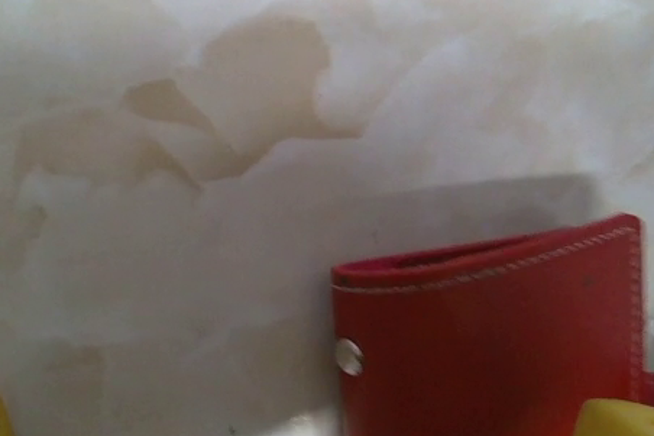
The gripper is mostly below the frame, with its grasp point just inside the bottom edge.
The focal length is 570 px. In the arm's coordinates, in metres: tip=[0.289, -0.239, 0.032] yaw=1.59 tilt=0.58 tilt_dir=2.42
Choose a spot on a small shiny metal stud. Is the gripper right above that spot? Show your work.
Small shiny metal stud: pixel (347, 355)
Where the gripper would land: (252, 388)
Error right in the image ≈ 0.015 m
Error up in the image ≈ 0.009 m
Image right, in the arm's axes = (cos(yaw), sin(yaw)) = (cos(1.59), sin(1.59)) = (-0.019, 1.000)
Image up, in the arm's axes = (-sin(yaw), cos(yaw)) = (-1.000, -0.019)
Move = error right × image right + error up × image up = 0.015 × (-0.019, 1.000) + 0.009 × (-1.000, -0.019) = (-0.009, 0.015) m
Goal = tip + move = (0.289, -0.239) + (-0.009, 0.015) = (0.280, -0.224) m
Length of the move = √((-0.009)² + 0.015²) = 0.017 m
Lined up (within 0.02 m)? 0.017 < 0.02, so yes
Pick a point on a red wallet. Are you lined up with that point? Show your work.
Red wallet: pixel (473, 348)
Where the gripper would land: (252, 388)
Error right in the image ≈ 0.035 m
Error up in the image ≈ 0.010 m
Image right, in the arm's axes = (cos(yaw), sin(yaw)) = (cos(1.59), sin(1.59)) = (-0.019, 1.000)
Image up, in the arm's axes = (-sin(yaw), cos(yaw)) = (-1.000, -0.019)
Move = error right × image right + error up × image up = 0.035 × (-0.019, 1.000) + 0.010 × (-1.000, -0.019) = (-0.011, 0.035) m
Goal = tip + move = (0.289, -0.239) + (-0.011, 0.035) = (0.278, -0.204) m
Length of the move = √((-0.011)² + 0.035²) = 0.037 m
Lined up (within 0.02 m)? 0.037 ≥ 0.02, so no
